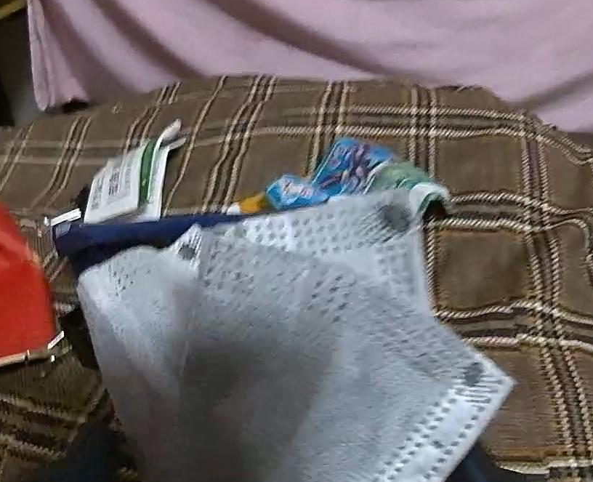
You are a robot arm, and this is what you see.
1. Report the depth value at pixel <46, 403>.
~12.7 centimeters
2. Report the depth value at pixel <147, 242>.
~16.0 centimeters
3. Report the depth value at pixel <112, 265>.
~10.9 centimeters
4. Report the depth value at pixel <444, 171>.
~21.5 centimeters
